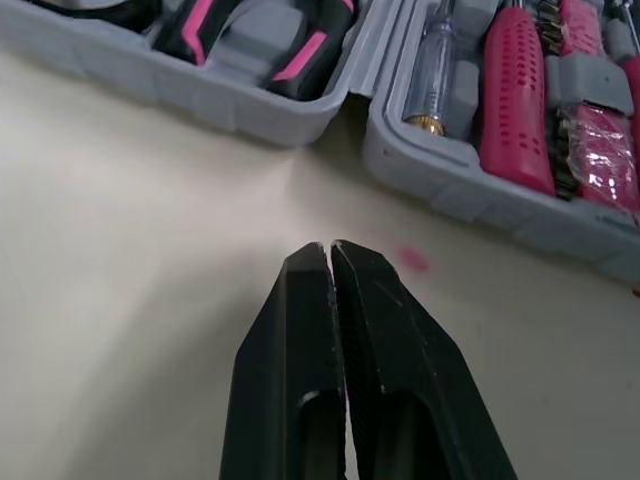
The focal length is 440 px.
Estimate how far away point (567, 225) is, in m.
0.118
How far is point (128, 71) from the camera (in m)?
0.127
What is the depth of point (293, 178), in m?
0.133
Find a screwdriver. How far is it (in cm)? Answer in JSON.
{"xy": [513, 148], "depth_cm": 12.8}
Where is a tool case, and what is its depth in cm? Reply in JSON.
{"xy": [436, 168], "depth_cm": 11.9}
